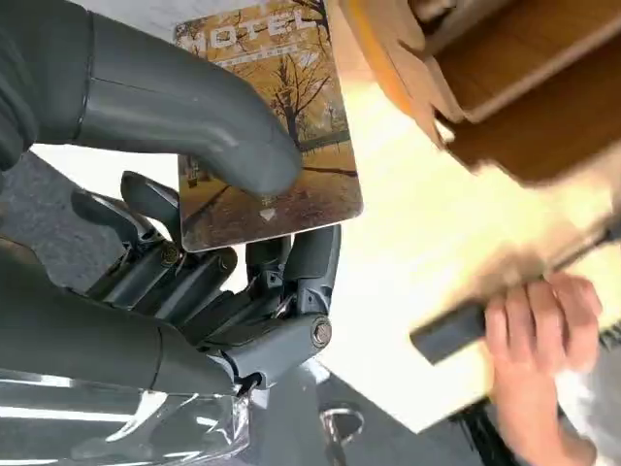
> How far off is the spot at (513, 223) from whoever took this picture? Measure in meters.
0.358 m
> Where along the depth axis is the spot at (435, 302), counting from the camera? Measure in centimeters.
39.5 cm
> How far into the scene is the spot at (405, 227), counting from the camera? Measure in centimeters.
33.1 cm
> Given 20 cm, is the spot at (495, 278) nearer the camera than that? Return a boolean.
False
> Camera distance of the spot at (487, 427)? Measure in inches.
88.2 in
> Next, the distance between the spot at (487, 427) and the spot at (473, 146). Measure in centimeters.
249.1 cm
